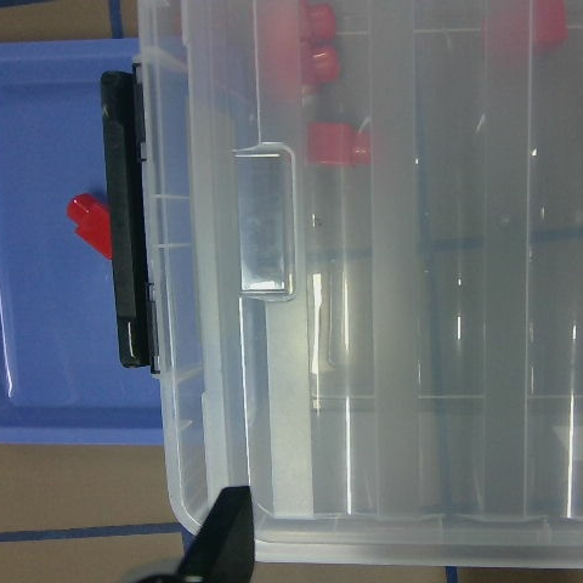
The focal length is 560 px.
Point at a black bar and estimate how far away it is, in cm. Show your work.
Position in the image: (123, 219)
Opposite edges: (117, 72), (134, 367)
Span in the image = sqrt((134 - 117)^2 + (367 - 72)^2) = 295 px
Physical span: about 16.9 cm
Distance = focal length * physical span / span in the image = 560 * 16.9 / 295 = 32.1 cm
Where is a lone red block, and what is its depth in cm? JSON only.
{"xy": [92, 221], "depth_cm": 44.6}
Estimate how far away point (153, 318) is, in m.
0.316
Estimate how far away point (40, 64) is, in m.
0.446
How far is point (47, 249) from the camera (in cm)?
48.1
